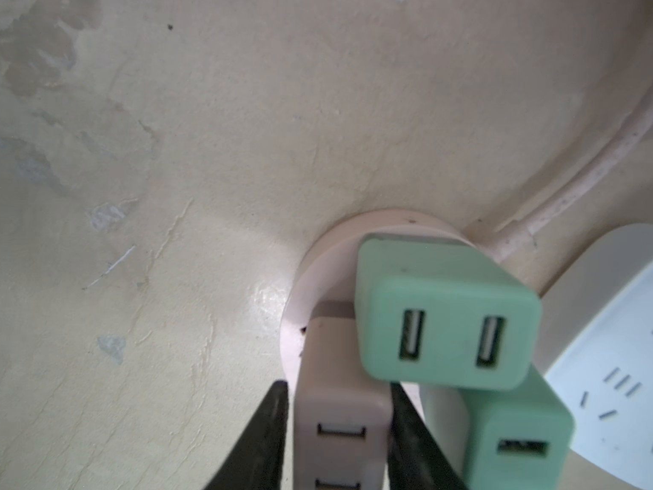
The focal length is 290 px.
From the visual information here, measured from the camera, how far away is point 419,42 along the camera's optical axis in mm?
113

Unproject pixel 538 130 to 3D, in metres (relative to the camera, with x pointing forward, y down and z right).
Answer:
(0.118, -0.046, 0.090)

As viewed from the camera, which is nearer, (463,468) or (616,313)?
(463,468)

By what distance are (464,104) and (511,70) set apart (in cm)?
2.1

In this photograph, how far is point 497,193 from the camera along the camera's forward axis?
0.414 feet

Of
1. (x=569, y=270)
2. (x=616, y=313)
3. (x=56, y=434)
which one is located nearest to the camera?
(x=616, y=313)

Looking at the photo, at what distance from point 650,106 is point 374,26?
11.7 cm

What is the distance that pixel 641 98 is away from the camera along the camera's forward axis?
11.2 centimetres

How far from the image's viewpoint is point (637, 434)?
4.75 inches

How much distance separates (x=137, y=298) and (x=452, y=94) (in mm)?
178

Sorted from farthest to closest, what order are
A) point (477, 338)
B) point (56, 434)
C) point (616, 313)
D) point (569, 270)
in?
1. point (56, 434)
2. point (569, 270)
3. point (616, 313)
4. point (477, 338)

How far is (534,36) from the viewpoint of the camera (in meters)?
0.11

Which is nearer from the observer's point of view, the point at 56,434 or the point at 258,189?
the point at 258,189

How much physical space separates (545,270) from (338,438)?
0.12 metres

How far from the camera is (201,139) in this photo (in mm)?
130

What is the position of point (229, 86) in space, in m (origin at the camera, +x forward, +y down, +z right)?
(0.123, -0.064, -0.041)

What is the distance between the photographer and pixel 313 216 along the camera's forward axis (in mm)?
136

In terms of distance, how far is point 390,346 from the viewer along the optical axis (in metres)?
0.07

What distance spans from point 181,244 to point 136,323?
5.2cm

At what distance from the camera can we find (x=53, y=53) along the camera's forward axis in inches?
4.92

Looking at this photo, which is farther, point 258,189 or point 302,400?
point 258,189

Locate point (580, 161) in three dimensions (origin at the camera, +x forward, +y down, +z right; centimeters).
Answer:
(12.0, -3.4, 11.0)

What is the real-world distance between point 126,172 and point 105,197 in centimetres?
1.7
